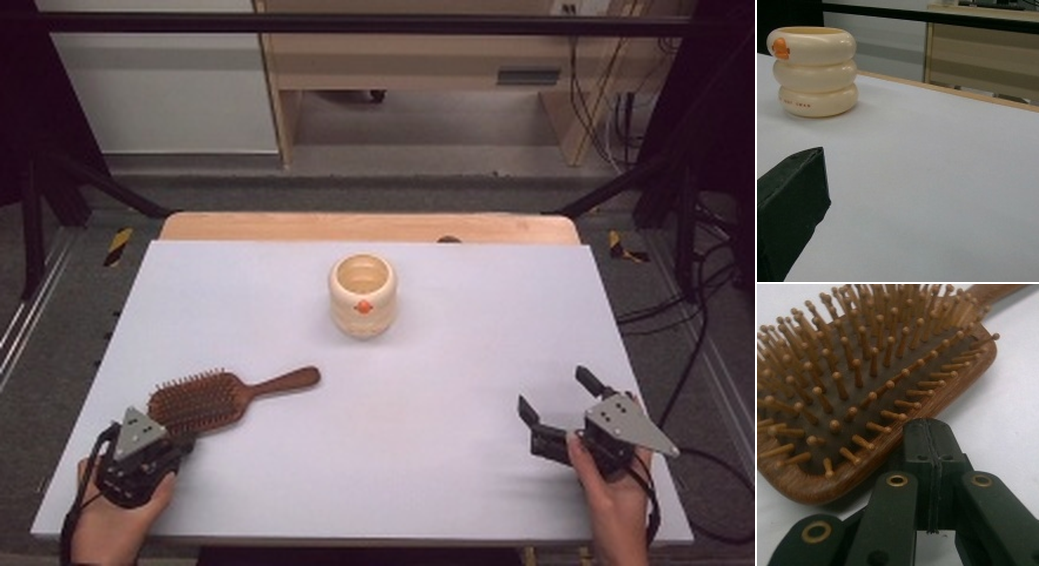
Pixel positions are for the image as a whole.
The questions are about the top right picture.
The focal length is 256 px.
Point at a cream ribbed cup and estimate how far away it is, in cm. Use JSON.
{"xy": [814, 71], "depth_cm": 29.8}
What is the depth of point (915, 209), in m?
0.20
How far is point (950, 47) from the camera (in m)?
1.44
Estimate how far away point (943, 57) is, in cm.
147.9
